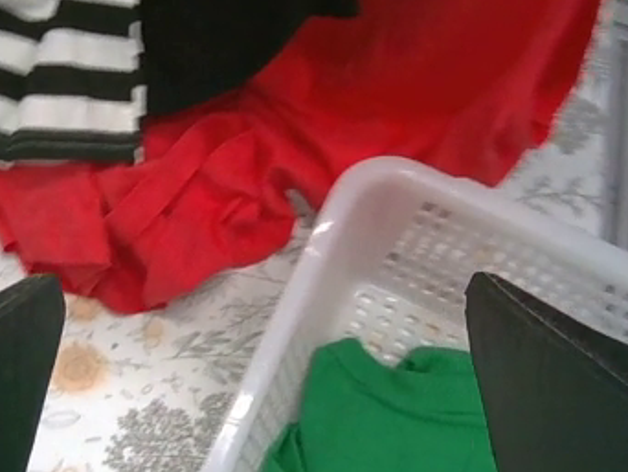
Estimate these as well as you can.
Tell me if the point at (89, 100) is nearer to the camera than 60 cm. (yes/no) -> yes
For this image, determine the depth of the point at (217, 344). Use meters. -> About 0.46 m.
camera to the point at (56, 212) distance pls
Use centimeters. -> That's 41 cm.
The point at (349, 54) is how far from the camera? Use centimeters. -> 46 cm.
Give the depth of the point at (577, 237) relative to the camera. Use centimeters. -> Depth: 42 cm.
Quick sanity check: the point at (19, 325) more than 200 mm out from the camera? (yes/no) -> no
